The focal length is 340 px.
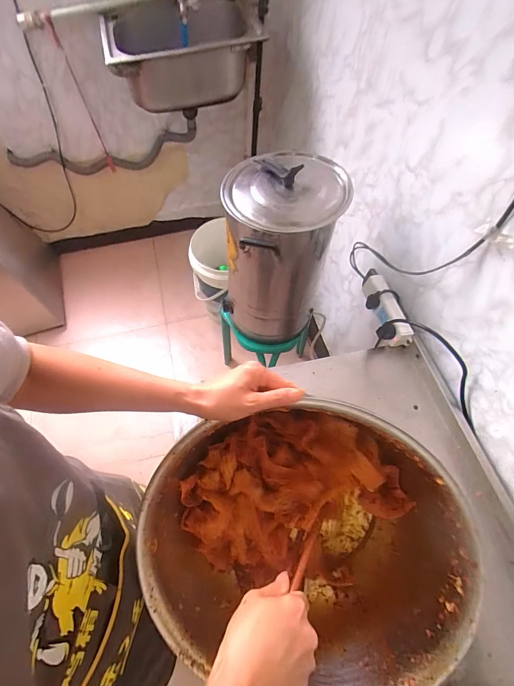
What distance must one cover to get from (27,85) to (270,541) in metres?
1.700

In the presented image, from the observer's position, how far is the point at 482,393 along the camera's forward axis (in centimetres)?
68.4

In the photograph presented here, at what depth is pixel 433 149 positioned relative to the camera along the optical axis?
751mm

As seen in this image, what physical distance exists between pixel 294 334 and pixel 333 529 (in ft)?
1.839

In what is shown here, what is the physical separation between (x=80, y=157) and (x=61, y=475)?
162.5cm

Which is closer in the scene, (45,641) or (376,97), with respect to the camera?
(45,641)

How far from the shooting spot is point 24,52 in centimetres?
119.9

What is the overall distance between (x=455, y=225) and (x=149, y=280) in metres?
1.584

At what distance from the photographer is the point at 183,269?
1.920 m

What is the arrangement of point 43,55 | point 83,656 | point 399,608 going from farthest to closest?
point 43,55 → point 399,608 → point 83,656

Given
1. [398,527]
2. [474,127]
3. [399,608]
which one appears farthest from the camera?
[474,127]

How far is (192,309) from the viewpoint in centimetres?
193.8

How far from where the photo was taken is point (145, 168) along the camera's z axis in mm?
1582

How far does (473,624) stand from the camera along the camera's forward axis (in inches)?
14.89

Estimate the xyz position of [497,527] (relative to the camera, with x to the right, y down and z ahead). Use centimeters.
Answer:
(42.4, 33.4, 63.7)

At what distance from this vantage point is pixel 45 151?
142.4 centimetres

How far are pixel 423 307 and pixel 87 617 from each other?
0.795 m

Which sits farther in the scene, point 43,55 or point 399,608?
point 43,55

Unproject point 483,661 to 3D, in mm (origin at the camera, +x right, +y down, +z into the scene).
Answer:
(355, 508, 545)

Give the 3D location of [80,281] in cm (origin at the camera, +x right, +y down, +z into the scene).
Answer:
(-96.1, -32.2, 179.8)

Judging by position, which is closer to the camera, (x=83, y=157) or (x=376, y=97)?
(x=376, y=97)

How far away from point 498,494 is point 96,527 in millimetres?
691

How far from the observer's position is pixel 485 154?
24.47 inches
